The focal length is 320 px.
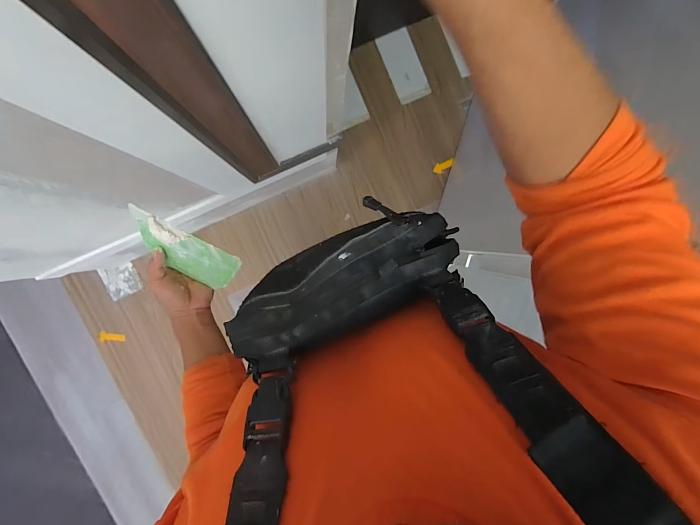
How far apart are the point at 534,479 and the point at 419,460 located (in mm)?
61

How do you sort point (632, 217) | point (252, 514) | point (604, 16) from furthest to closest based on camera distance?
point (604, 16) > point (632, 217) > point (252, 514)

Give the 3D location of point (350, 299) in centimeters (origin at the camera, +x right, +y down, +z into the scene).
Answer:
(0.1, 3.4, 30.0)

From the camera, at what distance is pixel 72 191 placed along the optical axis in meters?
0.599

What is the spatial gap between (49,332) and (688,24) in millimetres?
2138

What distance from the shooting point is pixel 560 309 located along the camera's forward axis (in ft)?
0.813

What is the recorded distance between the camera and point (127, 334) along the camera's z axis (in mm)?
1453

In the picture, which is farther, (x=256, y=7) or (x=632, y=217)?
(x=256, y=7)

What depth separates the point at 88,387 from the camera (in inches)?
56.15

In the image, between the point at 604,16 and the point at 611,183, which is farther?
the point at 604,16

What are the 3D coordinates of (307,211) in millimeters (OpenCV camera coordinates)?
(-191, -231, 1460)

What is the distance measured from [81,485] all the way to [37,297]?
97.3cm

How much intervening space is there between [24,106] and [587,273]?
570 millimetres

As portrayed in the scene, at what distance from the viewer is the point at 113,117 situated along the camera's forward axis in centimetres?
52.2

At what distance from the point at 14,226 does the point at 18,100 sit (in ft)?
2.039

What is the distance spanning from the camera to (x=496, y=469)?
17.5cm

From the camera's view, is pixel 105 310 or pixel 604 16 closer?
pixel 604 16

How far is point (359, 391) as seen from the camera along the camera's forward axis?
0.254 metres

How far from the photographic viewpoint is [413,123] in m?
1.434

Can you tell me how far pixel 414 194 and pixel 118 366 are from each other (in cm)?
150.0

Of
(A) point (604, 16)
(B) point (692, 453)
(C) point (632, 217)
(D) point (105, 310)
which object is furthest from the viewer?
(D) point (105, 310)

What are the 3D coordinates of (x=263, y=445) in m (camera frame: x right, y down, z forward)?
(-0.060, 0.128, 0.227)

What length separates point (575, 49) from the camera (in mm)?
215
